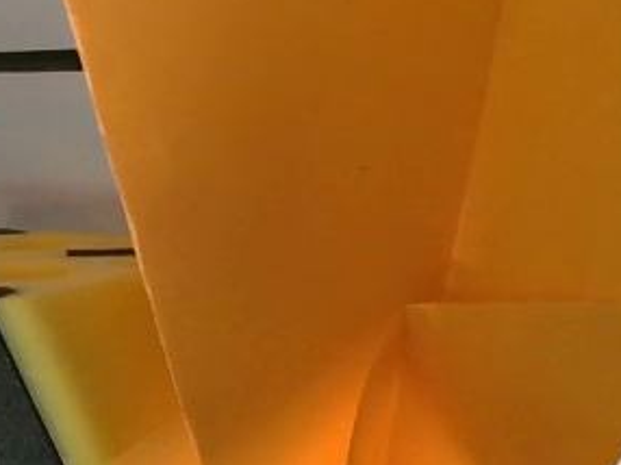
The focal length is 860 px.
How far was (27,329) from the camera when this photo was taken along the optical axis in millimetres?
102

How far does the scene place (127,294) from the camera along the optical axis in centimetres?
11.4

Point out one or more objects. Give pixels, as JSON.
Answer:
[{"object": "paper", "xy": [350, 35]}]

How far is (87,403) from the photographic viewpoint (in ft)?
0.35

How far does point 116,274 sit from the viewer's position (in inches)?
4.51

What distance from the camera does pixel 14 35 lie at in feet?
0.54
